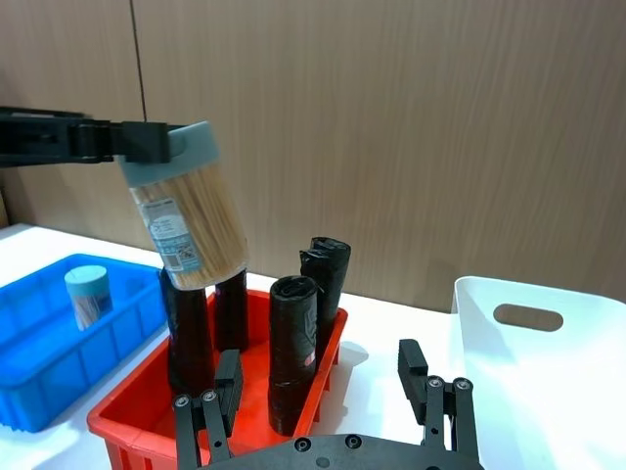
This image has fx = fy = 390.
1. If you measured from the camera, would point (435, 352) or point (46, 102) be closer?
point (435, 352)
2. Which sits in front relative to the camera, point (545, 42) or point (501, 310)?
point (545, 42)
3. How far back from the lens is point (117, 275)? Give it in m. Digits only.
0.571
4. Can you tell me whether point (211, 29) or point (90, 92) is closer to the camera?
point (211, 29)
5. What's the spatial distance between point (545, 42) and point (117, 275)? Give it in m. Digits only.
0.646
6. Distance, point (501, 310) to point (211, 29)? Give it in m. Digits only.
0.614
